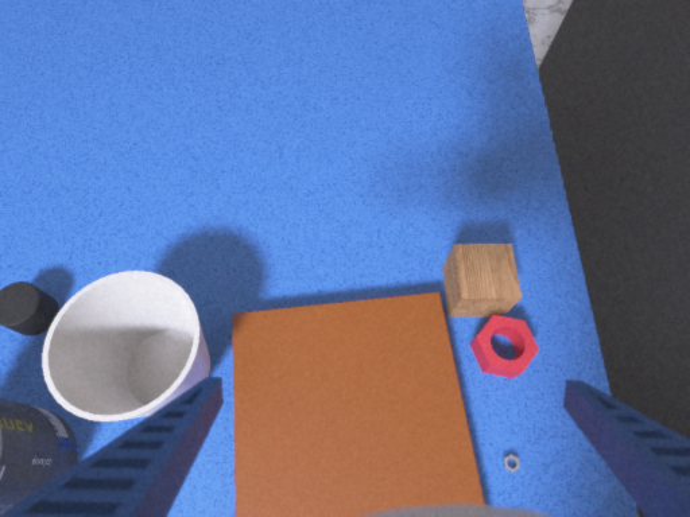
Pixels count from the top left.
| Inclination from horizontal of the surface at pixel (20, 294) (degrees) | 0 |
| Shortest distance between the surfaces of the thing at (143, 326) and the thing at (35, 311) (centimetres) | 6 |
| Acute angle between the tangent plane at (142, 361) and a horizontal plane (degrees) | 0 |
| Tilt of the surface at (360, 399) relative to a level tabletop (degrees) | 0 |
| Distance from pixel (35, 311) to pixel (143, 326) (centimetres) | 8 |
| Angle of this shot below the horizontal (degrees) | 65 |
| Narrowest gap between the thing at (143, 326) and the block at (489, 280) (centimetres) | 17 |
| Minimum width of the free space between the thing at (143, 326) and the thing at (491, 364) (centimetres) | 19 |
